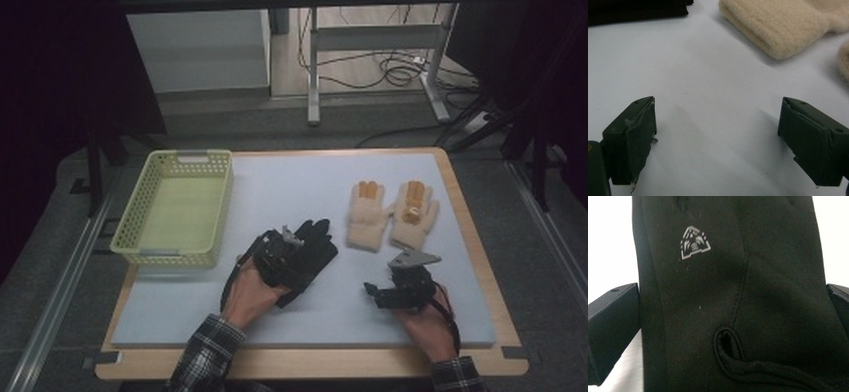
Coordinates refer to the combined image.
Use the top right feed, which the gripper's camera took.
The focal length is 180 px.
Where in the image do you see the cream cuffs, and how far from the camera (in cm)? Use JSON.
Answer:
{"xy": [779, 24], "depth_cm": 13.2}

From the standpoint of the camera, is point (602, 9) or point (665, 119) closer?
point (665, 119)

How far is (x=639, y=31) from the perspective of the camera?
142 mm

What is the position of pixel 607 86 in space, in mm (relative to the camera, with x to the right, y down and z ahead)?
(-75, -8, 114)

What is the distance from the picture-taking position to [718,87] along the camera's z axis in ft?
0.40

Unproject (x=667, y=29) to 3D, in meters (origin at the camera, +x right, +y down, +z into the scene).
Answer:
(-0.043, -0.058, 0.146)

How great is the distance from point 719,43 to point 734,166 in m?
0.09

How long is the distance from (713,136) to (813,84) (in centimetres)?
8.1

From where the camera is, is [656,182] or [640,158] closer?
[640,158]

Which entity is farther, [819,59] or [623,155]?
[819,59]

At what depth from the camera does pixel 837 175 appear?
66 mm

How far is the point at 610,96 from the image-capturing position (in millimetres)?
111

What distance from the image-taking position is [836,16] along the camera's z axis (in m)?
0.15

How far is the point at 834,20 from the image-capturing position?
14.7 cm

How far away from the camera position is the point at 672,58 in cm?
13.1

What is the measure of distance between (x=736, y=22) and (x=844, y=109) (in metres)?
0.10

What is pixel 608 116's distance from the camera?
0.10 meters

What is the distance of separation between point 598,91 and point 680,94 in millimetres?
55
